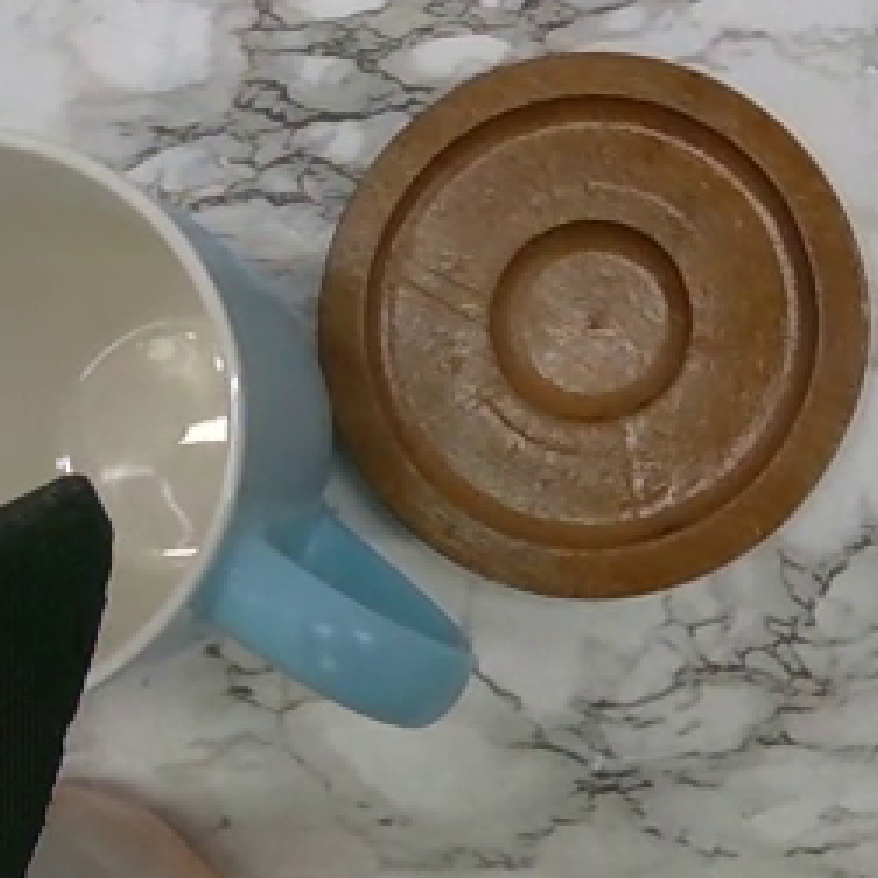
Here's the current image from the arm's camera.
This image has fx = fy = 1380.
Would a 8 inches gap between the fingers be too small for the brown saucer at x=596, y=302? no
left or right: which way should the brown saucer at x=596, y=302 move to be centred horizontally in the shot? left
